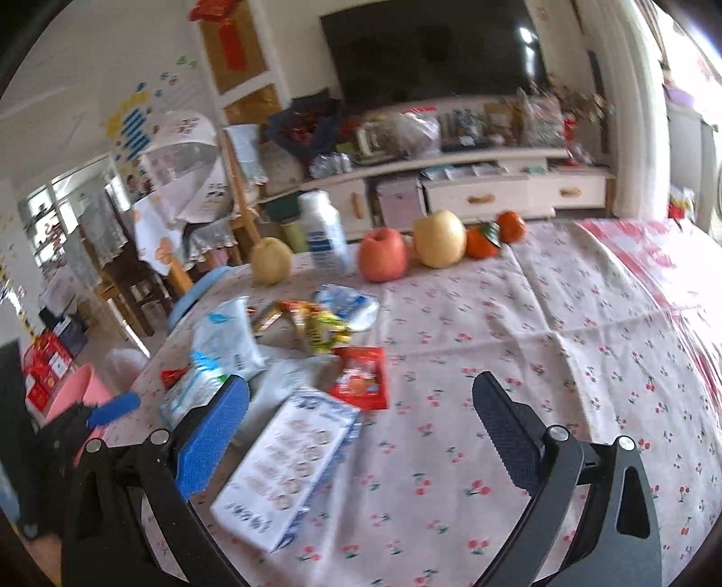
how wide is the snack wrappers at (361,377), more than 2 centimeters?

Yes.

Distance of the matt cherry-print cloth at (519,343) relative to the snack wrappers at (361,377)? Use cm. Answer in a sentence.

It's about 15.8 centimeters.

